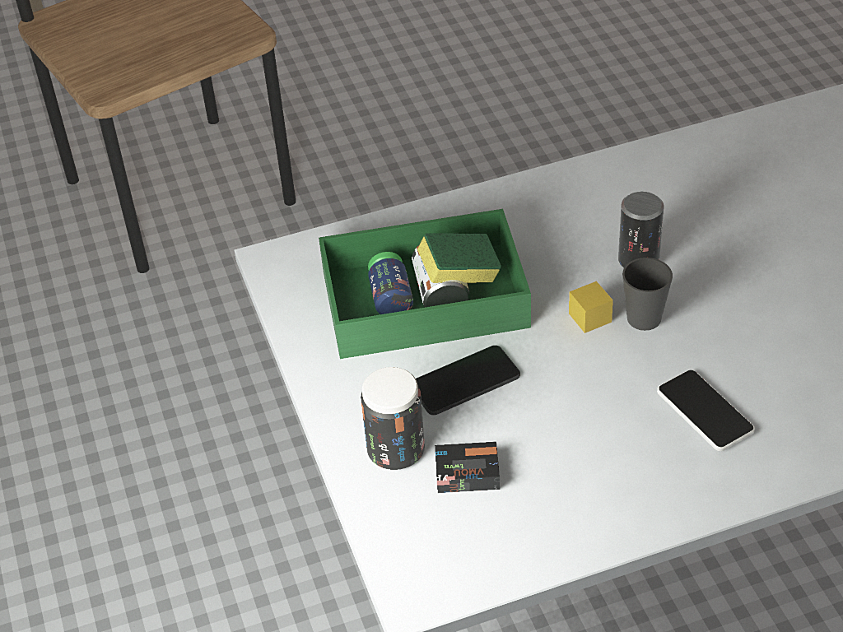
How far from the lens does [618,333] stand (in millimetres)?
2315

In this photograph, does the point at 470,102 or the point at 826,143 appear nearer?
the point at 826,143

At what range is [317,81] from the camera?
12.532ft

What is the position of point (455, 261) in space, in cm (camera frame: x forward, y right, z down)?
(229.5, 5.2, -8.4)

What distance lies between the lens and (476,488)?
2110mm

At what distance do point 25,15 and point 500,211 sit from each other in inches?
53.89

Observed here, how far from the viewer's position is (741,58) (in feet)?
12.453

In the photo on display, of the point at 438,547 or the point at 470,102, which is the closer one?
the point at 438,547

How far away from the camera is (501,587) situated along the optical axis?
200.0 centimetres

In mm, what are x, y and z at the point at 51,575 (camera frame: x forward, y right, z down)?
(2784, -685, 481)

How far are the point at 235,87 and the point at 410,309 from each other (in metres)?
1.620

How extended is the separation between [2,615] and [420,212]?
106.1 centimetres

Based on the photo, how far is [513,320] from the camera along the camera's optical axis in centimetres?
231.5

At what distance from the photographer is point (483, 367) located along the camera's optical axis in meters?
2.269

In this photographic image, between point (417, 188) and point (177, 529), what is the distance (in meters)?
1.064

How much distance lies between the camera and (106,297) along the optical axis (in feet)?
10.826

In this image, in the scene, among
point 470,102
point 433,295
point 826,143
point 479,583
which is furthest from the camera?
point 470,102

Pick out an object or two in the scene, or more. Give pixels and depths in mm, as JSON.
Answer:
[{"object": "phone", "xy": [466, 379], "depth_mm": 2253}, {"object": "can", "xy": [640, 227], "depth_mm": 2333}]
